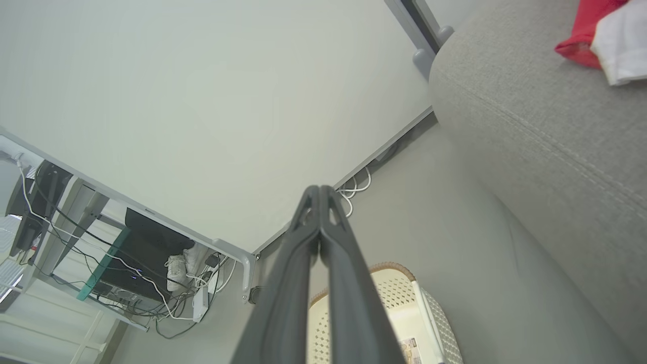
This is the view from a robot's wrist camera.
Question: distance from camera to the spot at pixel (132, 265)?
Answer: It's about 5 feet away.

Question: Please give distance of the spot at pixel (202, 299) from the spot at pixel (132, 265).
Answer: It's about 2 feet.

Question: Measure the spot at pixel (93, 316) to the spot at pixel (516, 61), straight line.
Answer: Somewhere around 11 feet.

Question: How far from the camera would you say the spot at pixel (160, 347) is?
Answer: The depth is 5 feet.

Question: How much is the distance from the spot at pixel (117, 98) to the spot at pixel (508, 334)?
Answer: Straight line: 3 feet.

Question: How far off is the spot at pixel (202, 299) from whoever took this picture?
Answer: Estimated at 4 feet.

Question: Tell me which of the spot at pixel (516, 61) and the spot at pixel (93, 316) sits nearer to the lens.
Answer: That would be the spot at pixel (516, 61).

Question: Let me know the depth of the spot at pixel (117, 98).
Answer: It's 2 feet away.

